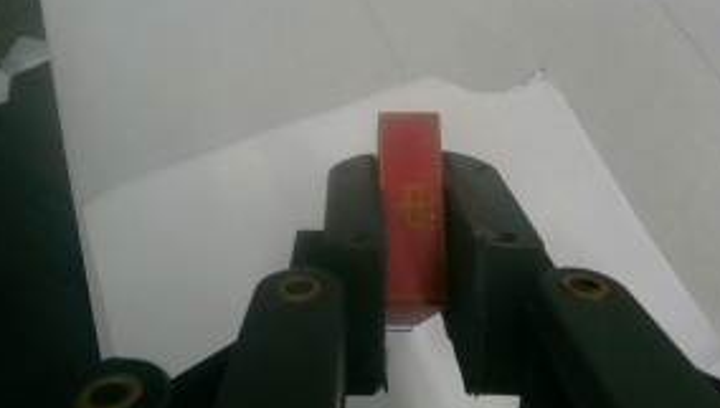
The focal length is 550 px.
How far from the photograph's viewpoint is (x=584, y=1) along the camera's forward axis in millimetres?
181

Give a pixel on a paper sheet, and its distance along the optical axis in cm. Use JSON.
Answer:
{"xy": [242, 209], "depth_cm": 15.8}

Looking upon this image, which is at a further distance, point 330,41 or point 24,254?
point 24,254

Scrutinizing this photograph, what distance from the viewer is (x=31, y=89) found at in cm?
27.9

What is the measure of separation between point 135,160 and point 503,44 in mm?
121

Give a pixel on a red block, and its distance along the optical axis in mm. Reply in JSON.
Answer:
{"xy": [409, 214], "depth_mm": 94}

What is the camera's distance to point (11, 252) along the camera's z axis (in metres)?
0.201

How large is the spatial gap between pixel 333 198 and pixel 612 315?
4.5cm

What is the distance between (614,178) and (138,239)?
0.447 ft

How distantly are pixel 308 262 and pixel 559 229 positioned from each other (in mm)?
94

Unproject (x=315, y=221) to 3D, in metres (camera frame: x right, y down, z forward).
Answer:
(-0.012, 0.005, 0.155)

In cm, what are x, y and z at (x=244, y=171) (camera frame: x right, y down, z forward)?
(-3.4, -1.0, 16.2)

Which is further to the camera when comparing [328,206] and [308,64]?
[308,64]

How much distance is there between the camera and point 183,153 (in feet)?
0.546

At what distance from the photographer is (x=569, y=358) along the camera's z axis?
0.062 m

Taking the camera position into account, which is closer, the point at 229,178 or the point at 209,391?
the point at 209,391

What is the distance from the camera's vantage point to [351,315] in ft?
0.259

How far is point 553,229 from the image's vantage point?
152mm

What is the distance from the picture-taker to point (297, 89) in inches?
6.80
